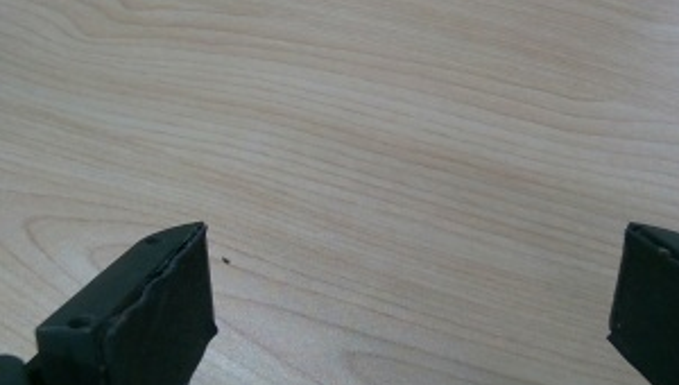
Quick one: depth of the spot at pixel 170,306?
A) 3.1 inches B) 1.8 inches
A
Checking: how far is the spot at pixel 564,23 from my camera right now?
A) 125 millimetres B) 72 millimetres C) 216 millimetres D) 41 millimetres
C
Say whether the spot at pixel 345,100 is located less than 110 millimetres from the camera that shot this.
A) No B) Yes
A
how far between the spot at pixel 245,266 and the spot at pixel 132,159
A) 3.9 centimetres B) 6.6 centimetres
B
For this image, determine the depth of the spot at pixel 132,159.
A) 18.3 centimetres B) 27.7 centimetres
A
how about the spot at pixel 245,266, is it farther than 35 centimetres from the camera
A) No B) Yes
A
